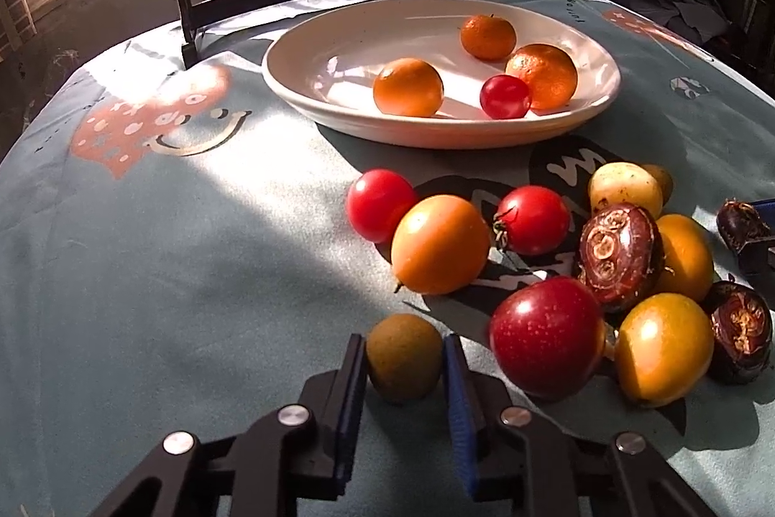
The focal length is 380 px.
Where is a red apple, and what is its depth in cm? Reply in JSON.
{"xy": [545, 330], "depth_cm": 10.4}
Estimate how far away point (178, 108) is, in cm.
25.3
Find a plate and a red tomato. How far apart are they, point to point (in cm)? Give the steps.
Plate: pixel (325, 63), depth ≈ 27.2 cm
Red tomato: pixel (380, 198), depth ≈ 15.4 cm
Difference across the image ≈ 13.4 cm
Depth difference = 27.2 - 15.4 = 11.8 cm
Straight-line distance = √(difference across the image² + depth difference²) = √(13.4² + 11.8²) = 17.9 cm
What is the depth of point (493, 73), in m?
0.260
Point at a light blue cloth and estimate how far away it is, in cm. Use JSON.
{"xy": [131, 293], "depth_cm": 14.6}
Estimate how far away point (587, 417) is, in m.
0.113
